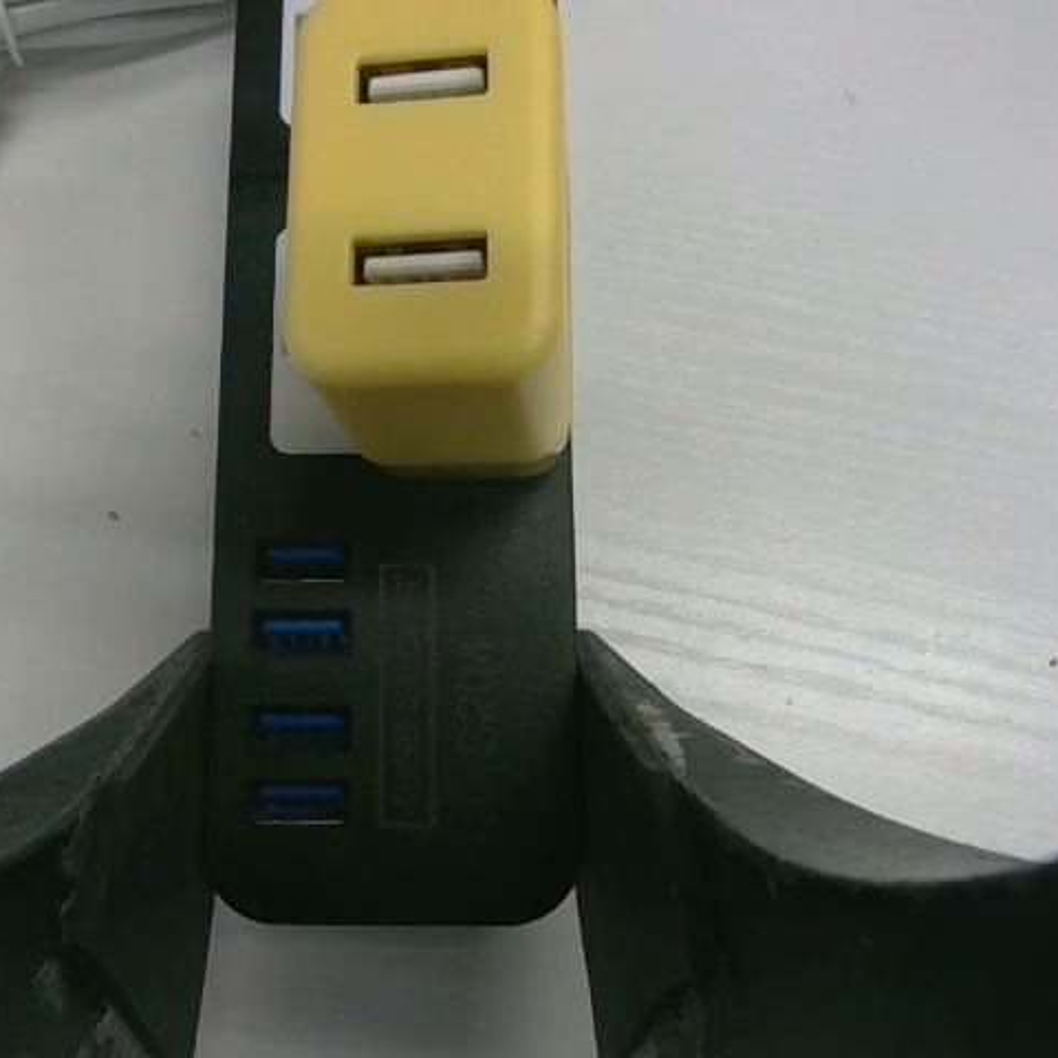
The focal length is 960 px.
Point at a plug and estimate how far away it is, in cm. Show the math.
Location: (426, 221)
Edges: (285, 238), (567, 238)
Size in pixels = 567 - 285 = 282 px
True size ~ 2.6 cm
Depth = focal length * true size / size in pixels = 960 * 2.6 / 282 = 8.9 cm
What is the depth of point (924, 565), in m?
0.16
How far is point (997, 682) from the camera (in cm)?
15.3
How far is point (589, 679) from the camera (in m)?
0.12
